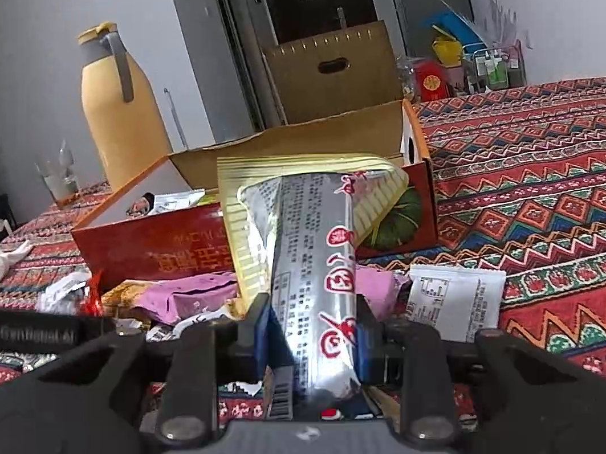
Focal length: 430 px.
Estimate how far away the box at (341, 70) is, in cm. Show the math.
Actual size ≈ 38.0 cm
Edges: (274, 87), (394, 58)
Apparent size = √((394 - 274)² + (87 - 58)²) = 123 px
Depth = focal length × actual size / apparent size = 430 × 38.0 / 123 = 132.8 cm
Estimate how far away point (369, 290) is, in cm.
25.1
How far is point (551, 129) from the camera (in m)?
0.478
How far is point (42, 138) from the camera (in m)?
3.214
